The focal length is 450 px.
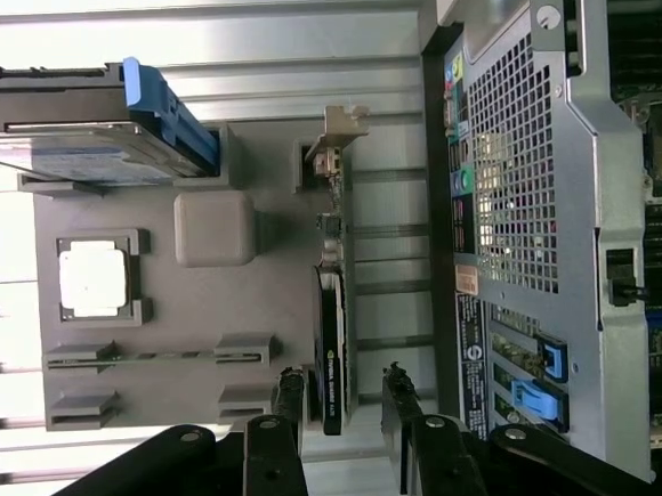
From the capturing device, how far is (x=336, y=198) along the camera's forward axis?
24.4cm

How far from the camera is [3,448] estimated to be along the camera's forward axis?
313 millimetres

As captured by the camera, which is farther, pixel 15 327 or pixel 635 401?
pixel 15 327

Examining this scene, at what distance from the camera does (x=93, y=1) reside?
30.7 centimetres

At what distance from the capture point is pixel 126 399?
1.010ft

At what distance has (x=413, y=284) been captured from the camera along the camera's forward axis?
32.1 centimetres

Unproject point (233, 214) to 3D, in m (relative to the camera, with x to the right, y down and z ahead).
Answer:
(-0.037, -0.012, 0.169)

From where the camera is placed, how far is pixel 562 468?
0.087m

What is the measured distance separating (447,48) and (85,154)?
0.730 feet

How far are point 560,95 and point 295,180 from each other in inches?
6.11

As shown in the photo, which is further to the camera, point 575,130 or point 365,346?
point 365,346

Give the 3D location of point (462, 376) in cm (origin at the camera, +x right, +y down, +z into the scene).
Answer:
(9.0, 8.8, 30.6)

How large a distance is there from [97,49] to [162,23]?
0.160 feet

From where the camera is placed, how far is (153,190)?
30.4 cm

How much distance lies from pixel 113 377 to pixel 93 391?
0.017 metres

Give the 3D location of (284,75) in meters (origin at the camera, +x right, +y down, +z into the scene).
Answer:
(-0.032, -0.120, 0.313)

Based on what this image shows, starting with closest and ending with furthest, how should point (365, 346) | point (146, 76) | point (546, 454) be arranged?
point (546, 454) → point (146, 76) → point (365, 346)

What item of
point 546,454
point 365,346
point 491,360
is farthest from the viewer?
point 365,346

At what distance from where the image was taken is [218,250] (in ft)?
0.555

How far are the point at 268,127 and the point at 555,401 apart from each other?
0.778 feet

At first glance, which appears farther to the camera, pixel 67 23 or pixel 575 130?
pixel 67 23

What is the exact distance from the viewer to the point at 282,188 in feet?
1.023

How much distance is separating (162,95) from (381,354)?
229 millimetres
